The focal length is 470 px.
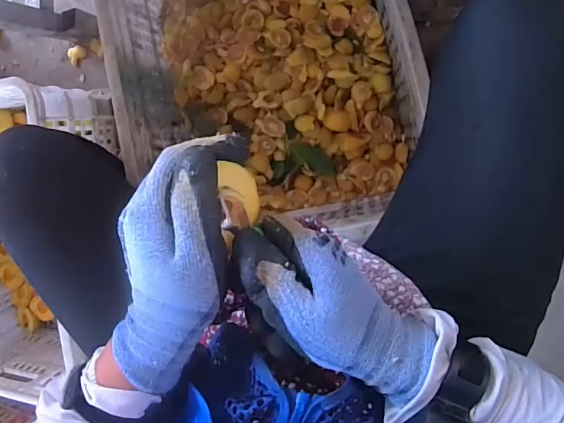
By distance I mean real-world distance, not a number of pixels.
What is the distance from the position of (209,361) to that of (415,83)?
0.34m

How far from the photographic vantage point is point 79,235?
1.373 feet

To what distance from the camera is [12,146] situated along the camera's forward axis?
0.40m

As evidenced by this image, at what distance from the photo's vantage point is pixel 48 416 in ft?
0.91

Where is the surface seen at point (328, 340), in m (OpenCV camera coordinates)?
(0.029, 0.074, 0.266)

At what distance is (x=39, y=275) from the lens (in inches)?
16.16

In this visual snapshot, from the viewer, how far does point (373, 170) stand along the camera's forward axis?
69.2 centimetres

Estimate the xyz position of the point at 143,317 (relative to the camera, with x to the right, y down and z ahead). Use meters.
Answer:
(-0.083, 0.067, 0.276)

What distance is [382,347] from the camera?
27.5 cm

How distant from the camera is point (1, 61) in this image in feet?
2.80

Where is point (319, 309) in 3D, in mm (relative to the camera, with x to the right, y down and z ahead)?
(23, 56, 265)

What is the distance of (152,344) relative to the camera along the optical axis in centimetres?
27.4

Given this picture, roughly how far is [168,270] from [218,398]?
107 mm

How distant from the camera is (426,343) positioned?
287 mm
